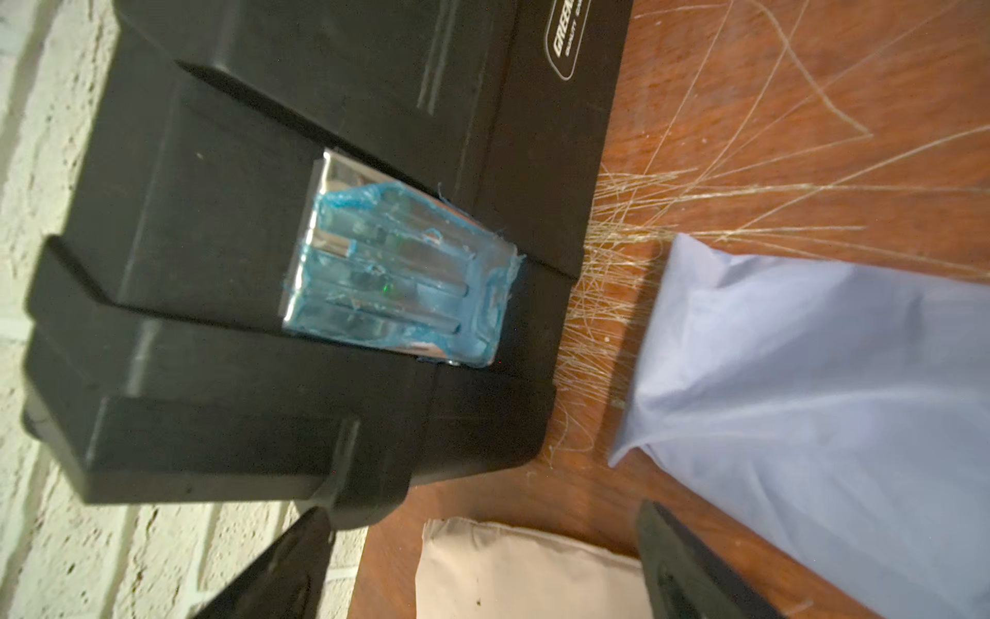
Question: Left or right of the claw is the fabric seen at column 809, row 398?
Answer: Right

Question: The fabric seen at column 809, row 398 — depth?
Answer: 11.0 cm

Question: Point the gripper at the fabric seen at column 809, row 398: going by the camera picture, up or down?
Answer: Up

